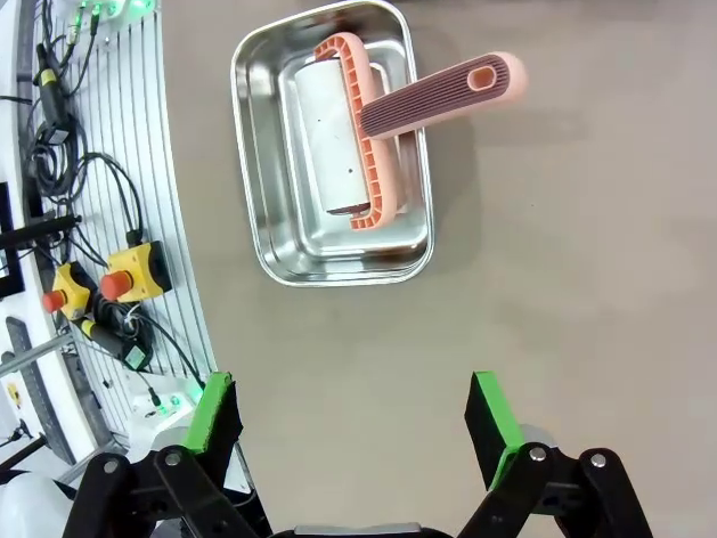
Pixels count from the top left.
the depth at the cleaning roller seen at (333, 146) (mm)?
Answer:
270 mm
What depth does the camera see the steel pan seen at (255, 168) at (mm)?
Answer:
285 mm
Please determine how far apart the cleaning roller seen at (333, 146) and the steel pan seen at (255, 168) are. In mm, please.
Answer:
59 mm
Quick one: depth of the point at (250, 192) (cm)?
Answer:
27.9 cm
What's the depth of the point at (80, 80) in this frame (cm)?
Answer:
55.5 cm
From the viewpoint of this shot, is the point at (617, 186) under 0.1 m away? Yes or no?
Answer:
no
